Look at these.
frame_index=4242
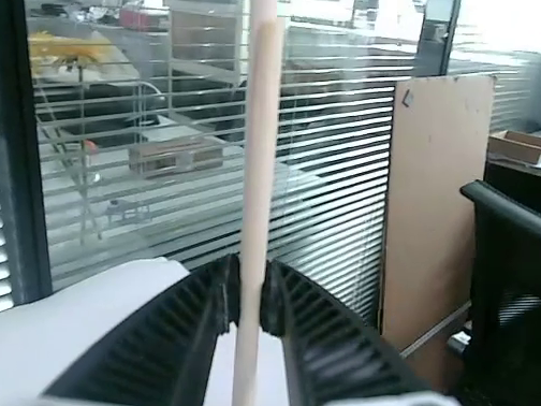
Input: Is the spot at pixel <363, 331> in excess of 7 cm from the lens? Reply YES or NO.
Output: YES
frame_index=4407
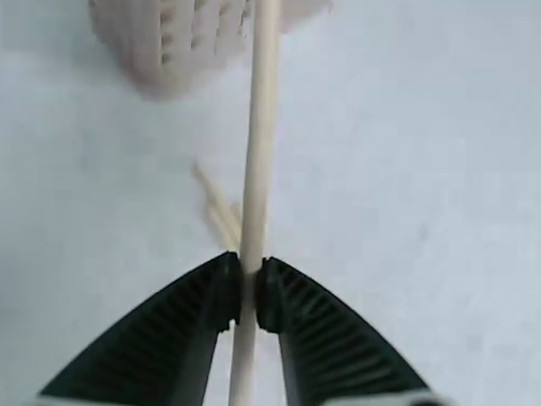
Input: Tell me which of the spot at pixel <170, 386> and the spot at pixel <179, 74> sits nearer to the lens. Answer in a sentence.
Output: Of the spot at pixel <170, 386> and the spot at pixel <179, 74>, the camera is closer to the spot at pixel <170, 386>.
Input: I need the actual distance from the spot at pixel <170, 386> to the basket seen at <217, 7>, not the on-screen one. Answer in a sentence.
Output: Taking depth into account, the spot at pixel <170, 386> and the basket seen at <217, 7> are 18.4 cm apart.
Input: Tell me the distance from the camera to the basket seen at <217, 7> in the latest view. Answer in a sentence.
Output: Looking through the camera, the basket seen at <217, 7> in the latest view is about 22.3 cm away.
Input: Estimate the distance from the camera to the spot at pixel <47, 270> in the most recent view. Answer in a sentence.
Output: The estimated depth of the spot at pixel <47, 270> in the most recent view from the camera is 23.4 cm.
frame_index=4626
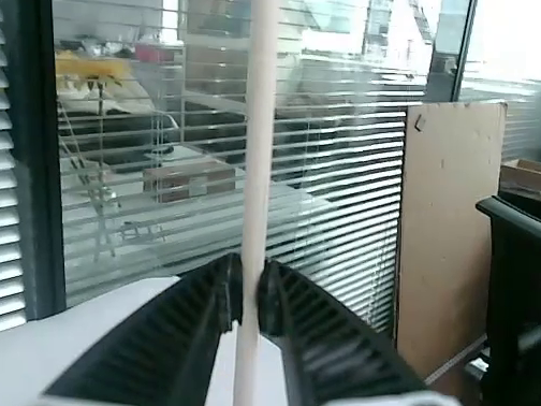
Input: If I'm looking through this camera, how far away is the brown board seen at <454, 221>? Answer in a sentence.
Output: In camera coordinates, the brown board seen at <454, 221> has a depth of 119.2 cm.
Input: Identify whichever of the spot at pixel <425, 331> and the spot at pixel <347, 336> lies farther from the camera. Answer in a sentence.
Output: Between the spot at pixel <425, 331> and the spot at pixel <347, 336>, the one lying at greater depth is the spot at pixel <425, 331>.
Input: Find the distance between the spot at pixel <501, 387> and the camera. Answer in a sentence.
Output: In this image, the depth of the spot at pixel <501, 387> is roughly 69.5 cm.
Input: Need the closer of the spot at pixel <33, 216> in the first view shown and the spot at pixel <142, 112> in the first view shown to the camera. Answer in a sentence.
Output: When the spot at pixel <33, 216> in the first view shown and the spot at pixel <142, 112> in the first view shown are compared by distance to the camera, the closer is the spot at pixel <33, 216> in the first view shown.
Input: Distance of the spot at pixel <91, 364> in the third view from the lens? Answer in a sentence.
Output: The spot at pixel <91, 364> in the third view has a depth from the camera of 9.1 cm.
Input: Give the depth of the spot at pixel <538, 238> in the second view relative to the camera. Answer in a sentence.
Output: The depth of the spot at pixel <538, 238> in the second view is 28.7 cm.
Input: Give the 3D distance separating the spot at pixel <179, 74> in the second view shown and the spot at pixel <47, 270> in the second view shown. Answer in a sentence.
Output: The distance of the spot at pixel <179, 74> in the second view shown from the spot at pixel <47, 270> in the second view shown is about 11.9 cm.
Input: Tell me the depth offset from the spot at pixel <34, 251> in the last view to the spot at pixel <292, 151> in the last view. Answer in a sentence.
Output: Along the depth axis, the spot at pixel <292, 151> in the last view lies beyond the spot at pixel <34, 251> in the last view by 30.4 cm.
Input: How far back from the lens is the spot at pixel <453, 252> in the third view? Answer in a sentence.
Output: The range from the camera to the spot at pixel <453, 252> in the third view is 121.2 cm.
